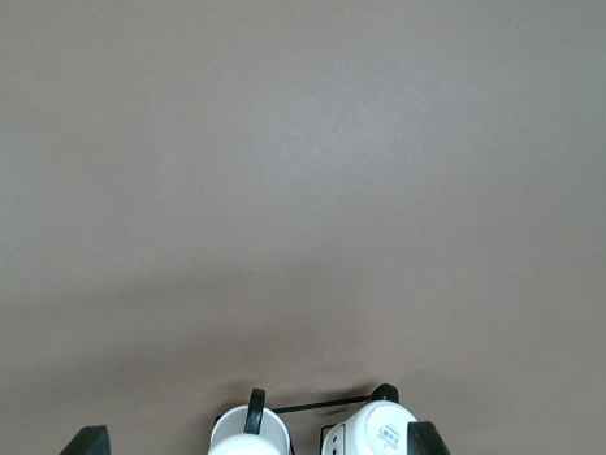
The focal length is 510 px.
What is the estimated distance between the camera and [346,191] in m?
0.631

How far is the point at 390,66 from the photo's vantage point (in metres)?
0.620

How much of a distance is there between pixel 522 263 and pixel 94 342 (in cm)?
55.9

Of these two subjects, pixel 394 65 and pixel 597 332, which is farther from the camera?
pixel 597 332

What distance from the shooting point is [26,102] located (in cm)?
60.5

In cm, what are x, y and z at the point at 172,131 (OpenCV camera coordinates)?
(-16.0, -11.6, 61.6)

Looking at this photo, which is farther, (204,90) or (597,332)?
(597,332)

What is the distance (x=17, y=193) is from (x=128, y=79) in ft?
0.643

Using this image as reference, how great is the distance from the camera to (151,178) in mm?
619

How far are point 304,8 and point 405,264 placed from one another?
1.101ft

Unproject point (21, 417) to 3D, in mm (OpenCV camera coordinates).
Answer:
(-369, 250, 637)

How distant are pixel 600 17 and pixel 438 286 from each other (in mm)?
382

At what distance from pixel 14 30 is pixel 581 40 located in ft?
2.247

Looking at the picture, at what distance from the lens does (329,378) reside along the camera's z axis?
0.652 m

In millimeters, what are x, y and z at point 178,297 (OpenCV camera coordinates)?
(-158, 89, 633)

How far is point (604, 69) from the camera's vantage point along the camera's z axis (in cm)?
63.2

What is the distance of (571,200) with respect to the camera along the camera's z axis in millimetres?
645

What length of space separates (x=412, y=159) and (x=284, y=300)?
240 mm

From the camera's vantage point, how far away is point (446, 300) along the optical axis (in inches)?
25.54

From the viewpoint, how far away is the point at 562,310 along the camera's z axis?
0.657m
